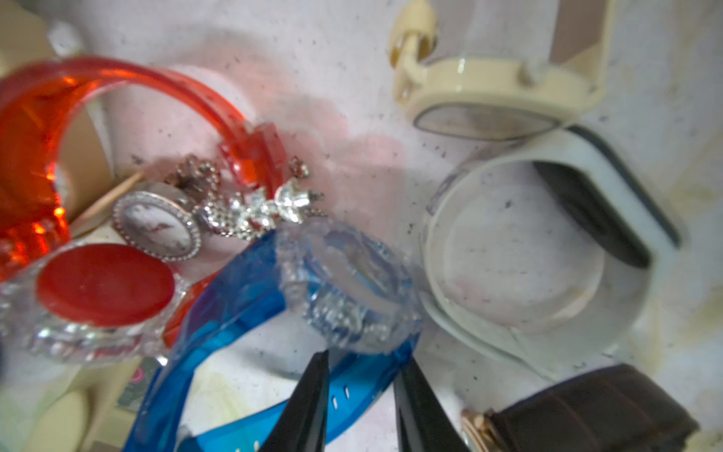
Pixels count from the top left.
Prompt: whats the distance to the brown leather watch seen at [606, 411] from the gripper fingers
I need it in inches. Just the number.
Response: 3.0

